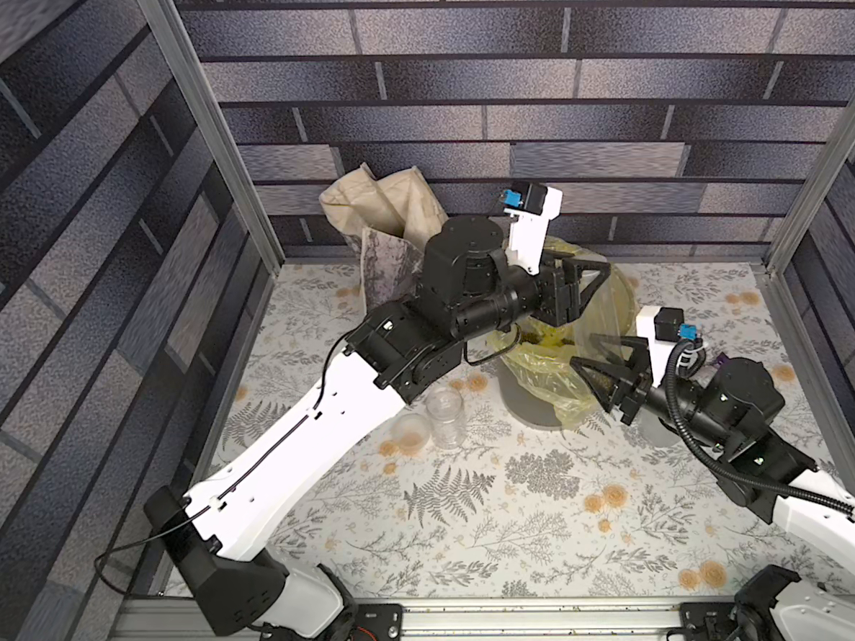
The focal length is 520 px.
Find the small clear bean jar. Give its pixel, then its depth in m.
(449, 428), 0.939 m
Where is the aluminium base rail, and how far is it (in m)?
(764, 621), 0.655 m
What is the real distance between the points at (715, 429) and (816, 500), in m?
0.114
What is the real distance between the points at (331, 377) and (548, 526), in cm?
55.0
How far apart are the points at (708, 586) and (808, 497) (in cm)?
37.3
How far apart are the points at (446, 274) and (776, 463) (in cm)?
41.4
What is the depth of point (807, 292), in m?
1.174
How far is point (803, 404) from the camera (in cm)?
99.6
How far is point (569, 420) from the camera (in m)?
0.721
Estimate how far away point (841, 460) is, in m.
0.943
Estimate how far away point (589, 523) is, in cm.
85.5
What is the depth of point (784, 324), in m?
1.141
